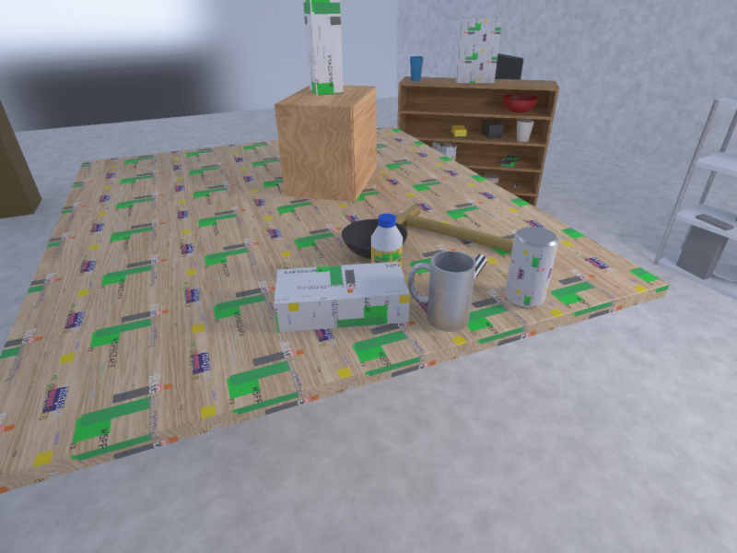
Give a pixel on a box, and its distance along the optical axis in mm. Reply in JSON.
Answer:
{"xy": [341, 297], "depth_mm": 695}

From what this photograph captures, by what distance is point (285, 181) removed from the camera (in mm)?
1158

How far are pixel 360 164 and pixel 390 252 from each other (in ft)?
1.49

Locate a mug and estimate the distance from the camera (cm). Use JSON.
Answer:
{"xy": [447, 289], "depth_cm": 67.2}

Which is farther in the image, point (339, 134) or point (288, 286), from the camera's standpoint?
point (339, 134)

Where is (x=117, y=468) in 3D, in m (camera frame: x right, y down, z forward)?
(-0.672, 0.514, 1.224)

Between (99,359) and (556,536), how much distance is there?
1.04m

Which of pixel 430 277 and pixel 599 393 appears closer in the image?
pixel 430 277

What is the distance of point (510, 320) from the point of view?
0.73 metres

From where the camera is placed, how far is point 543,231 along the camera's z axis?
727mm

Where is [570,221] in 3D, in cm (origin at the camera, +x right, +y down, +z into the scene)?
(109.1, -29.6, 246.9)

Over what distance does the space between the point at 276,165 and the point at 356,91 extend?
35.1cm

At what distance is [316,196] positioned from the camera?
1161mm

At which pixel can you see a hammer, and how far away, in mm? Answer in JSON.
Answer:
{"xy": [452, 230], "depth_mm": 961}

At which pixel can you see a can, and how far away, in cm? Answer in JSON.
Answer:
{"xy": [531, 266], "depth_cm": 71.5}

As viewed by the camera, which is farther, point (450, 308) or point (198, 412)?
point (450, 308)

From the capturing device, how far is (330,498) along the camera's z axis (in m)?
1.15

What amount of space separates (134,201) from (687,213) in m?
2.11

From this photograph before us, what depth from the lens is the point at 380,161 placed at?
1.41m

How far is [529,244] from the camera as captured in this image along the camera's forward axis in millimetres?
699

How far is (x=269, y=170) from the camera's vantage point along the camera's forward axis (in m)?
1.34
